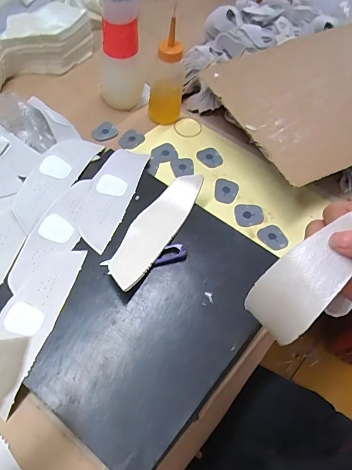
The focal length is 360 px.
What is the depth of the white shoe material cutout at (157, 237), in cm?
44.5
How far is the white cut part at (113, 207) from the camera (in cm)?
48.6
